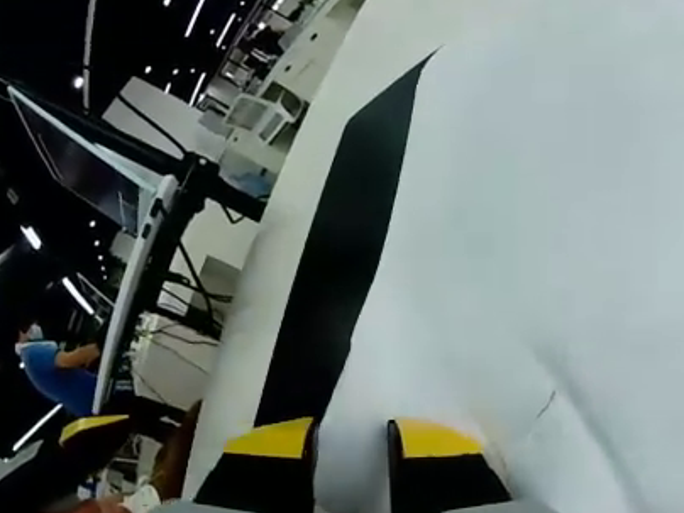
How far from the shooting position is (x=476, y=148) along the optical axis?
153 mm

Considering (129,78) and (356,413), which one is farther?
(129,78)

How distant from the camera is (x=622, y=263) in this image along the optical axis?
0.241 feet

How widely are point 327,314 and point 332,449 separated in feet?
0.27

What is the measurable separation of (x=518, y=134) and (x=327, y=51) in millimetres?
2495

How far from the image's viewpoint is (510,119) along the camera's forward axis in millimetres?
139

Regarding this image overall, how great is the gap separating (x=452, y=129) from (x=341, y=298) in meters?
0.11

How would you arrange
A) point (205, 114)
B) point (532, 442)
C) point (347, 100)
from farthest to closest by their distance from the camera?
point (205, 114)
point (347, 100)
point (532, 442)

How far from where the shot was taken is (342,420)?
0.15m

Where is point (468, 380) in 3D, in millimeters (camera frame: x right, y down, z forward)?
(40, 39, 104)

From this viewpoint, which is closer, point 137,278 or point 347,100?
point 137,278

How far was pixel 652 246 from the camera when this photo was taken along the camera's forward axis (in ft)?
0.22

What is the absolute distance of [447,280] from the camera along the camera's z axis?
0.13 meters

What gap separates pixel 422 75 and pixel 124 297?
344 millimetres

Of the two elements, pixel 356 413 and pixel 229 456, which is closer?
pixel 229 456

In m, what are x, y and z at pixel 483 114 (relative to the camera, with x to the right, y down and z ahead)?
(0.070, -0.071, 0.159)

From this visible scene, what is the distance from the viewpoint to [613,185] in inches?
3.27

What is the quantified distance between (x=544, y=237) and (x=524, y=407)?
5.3 cm

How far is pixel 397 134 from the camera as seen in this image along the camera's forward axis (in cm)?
23.7

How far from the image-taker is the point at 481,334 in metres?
0.11

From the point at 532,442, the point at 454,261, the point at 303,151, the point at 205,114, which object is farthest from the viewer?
the point at 205,114

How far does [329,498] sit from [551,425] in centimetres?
10.5

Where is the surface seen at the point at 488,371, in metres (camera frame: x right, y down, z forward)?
(0.045, 0.035, 0.099)
